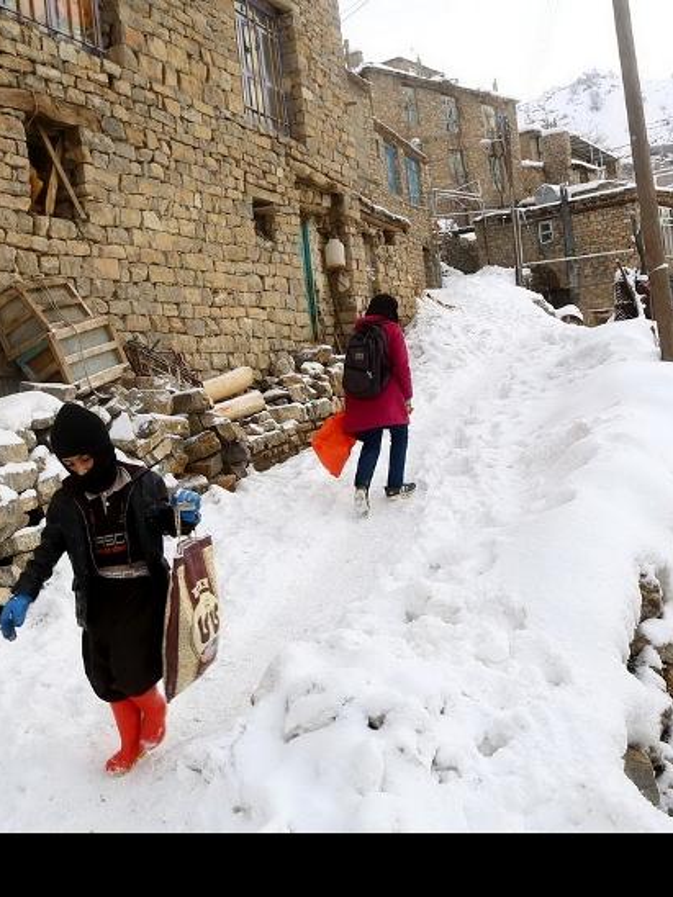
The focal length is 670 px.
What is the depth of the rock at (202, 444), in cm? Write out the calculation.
Edge pixels: (184, 452), (219, 439)
Real size ≈ 36.0 cm
Size in pixels = √((219 - 184)² + (452 - 439)²) = 37 px
Distance from the camera = focal length · real size / size in pixels = 670 · 36.0 / 37 = 651.9 cm
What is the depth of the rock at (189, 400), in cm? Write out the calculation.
Edge pixels: (171, 404), (211, 404)
Real size ≈ 38.6 cm
Size in pixels = 211 - 171 = 40 px
Distance from the camera = focal length · real size / size in pixels = 670 · 38.6 / 40 = 646.5 cm
